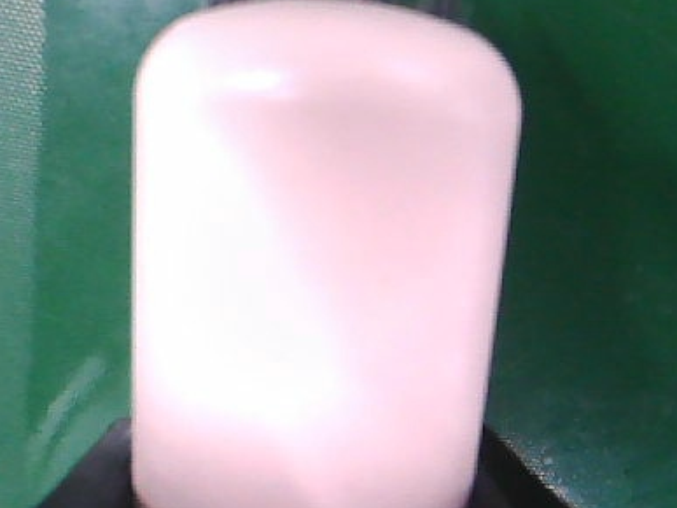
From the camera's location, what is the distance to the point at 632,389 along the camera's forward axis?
19.9cm

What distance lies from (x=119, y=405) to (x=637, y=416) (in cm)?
12.0

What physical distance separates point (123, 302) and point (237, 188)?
0.108 m

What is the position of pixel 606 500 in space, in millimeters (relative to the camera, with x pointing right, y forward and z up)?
(64, 211, -59)

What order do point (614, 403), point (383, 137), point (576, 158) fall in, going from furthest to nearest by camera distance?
point (614, 403) → point (576, 158) → point (383, 137)

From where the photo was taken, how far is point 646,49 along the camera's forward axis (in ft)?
0.561

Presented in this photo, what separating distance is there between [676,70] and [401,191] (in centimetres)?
10.0

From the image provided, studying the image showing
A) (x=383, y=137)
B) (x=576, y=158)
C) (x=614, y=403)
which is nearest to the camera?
(x=383, y=137)

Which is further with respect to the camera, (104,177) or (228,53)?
(104,177)

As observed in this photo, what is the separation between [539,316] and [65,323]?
0.109m

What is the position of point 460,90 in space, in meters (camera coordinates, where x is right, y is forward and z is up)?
(0.014, 0.098, 0.018)

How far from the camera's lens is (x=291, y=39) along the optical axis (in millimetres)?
95

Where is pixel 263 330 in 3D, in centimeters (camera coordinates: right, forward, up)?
(-0.9, 9.8, -0.9)

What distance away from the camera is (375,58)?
3.74 inches

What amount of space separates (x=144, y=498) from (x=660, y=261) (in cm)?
12.4

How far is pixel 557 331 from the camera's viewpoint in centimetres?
19.5

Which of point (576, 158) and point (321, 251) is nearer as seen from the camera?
point (321, 251)

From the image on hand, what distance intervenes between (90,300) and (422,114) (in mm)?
126

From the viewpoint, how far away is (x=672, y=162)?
0.179 metres

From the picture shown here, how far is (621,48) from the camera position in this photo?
171 mm

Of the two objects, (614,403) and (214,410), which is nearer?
(214,410)

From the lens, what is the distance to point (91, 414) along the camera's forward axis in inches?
8.30

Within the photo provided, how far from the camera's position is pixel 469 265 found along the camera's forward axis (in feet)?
0.341
